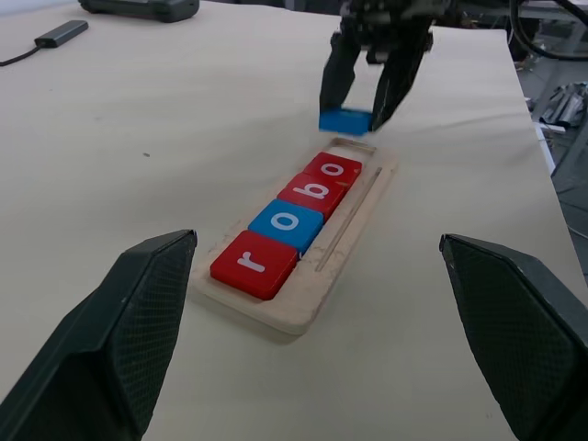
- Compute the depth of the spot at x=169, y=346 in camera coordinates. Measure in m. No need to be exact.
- Roughly 0.08 m.
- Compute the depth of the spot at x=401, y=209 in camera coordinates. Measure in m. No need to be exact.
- Roughly 0.21 m.
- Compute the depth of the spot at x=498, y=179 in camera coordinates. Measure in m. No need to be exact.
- Roughly 0.24 m.
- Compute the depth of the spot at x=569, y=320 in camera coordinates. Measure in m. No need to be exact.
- Roughly 0.06 m.
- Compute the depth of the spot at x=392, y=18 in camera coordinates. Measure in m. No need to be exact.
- Roughly 0.23 m.
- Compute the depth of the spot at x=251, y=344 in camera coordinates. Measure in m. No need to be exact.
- Roughly 0.14 m.
